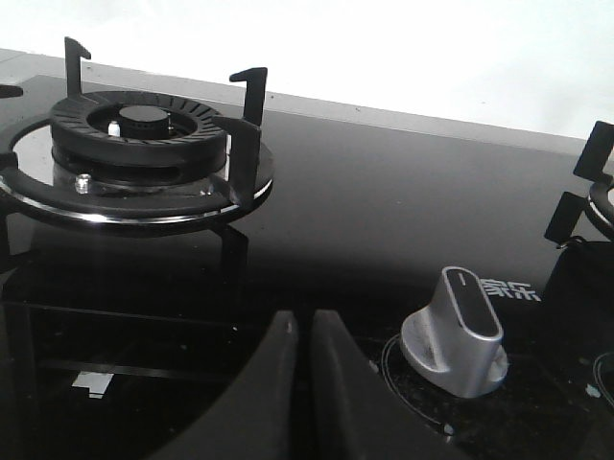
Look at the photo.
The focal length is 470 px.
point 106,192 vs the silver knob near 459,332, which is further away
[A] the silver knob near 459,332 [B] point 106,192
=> B
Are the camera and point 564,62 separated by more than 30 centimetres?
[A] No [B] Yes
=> B
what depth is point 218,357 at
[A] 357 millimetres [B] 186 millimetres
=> B
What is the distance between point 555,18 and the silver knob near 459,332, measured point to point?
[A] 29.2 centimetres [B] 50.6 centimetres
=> B
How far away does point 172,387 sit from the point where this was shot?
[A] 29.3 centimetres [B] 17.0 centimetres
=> B
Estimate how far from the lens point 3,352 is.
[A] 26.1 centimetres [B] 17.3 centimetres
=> B
